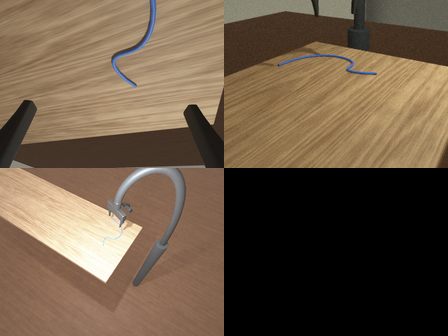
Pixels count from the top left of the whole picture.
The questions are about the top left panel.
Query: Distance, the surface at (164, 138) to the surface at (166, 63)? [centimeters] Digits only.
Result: 269.1
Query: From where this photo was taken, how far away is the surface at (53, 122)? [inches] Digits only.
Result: 16.5
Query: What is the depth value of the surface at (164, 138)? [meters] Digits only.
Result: 2.573
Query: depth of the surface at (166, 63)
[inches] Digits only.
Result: 9.4
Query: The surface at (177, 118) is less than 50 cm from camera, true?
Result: Yes
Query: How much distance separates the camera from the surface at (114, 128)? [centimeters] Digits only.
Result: 42.7
